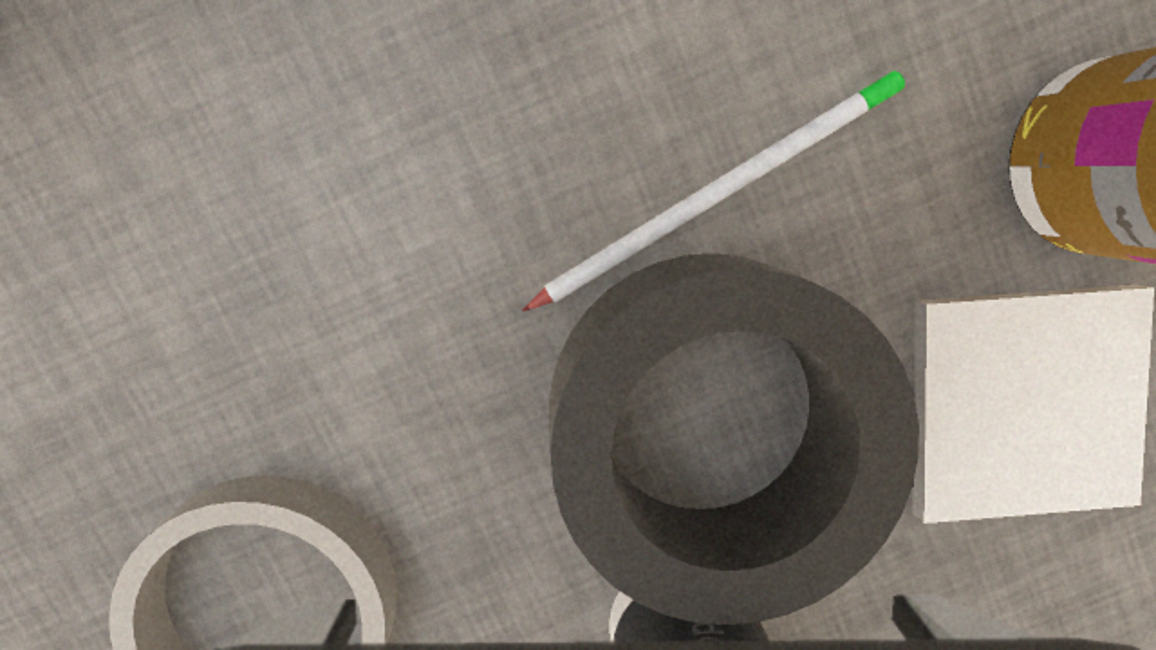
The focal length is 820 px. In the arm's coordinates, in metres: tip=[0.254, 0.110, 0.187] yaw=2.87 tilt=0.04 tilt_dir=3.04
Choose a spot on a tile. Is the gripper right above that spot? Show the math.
Tile: at (1032, 401)
Where the gripper would land: (586, 414)
Gap right in the picture ≈ 0.161 m
Gap up in the picture ≈ -0.010 m
Picture right, in the arm's axes = (cos(yaw), sin(yaw)) = (cos(2.87), sin(2.87)) = (-0.963, 0.268)
Picture up, in the arm's axes = (-sin(yaw), cos(yaw)) = (-0.268, -0.963)
Move = gap right × picture right + gap up × picture up = 0.161 × (-0.963, 0.268) + (-0.010) × (-0.268, -0.963) = (-0.152, 0.053) m
Target = tip + move = (0.254, 0.110) + (-0.152, 0.053) = (0.102, 0.163) m
Length of the move = √((-0.152)² + 0.053²) = 0.161 m
Lined up (within 0.02 m)? 0.161 ≥ 0.02, so no
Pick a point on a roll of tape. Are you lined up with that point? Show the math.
Roll of tape: at (772, 526)
Where the gripper would land: (586, 414)
Gap right in the picture ≈ 0.064 m
Gap up in the picture ≈ -0.048 m
Picture right, in the arm's axes = (cos(yaw), sin(yaw)) = (cos(2.87), sin(2.87)) = (-0.963, 0.268)
Picture up, in the arm's axes = (-sin(yaw), cos(yaw)) = (-0.268, -0.963)
Move = gap right × picture right + gap up × picture up = 0.064 × (-0.963, 0.268) + (-0.048) × (-0.268, -0.963) = (-0.049, 0.063) m
Target = tip + move = (0.254, 0.110) + (-0.049, 0.063) = (0.205, 0.173) m
Length of the move = √((-0.049)² + 0.063²) = 0.080 m
Lined up (within 0.02 m)? 0.080 ≥ 0.02, so no
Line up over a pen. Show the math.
Pen: at (719, 190)
Where the gripper would land: (586, 414)
Gap right in the picture ≈ 0.048 m
Gap up in the picture ≈ 0.064 m
Picture right, in the arm's axes = (cos(yaw), sin(yaw)) = (cos(2.87), sin(2.87)) = (-0.963, 0.268)
Picture up, in the arm's axes = (-sin(yaw), cos(yaw)) = (-0.268, -0.963)
Move = gap right × picture right + gap up × picture up = 0.048 × (-0.963, 0.268) + 0.064 × (-0.268, -0.963) = (-0.063, -0.049) m
Target = tip + move = (0.254, 0.110) + (-0.063, -0.049) = (0.191, 0.061) m
Length of the move = √((-0.063)² + (-0.049)²) = 0.080 m
Lined up to begin with (within 0.02 m)? 0.080 ≥ 0.02, so no
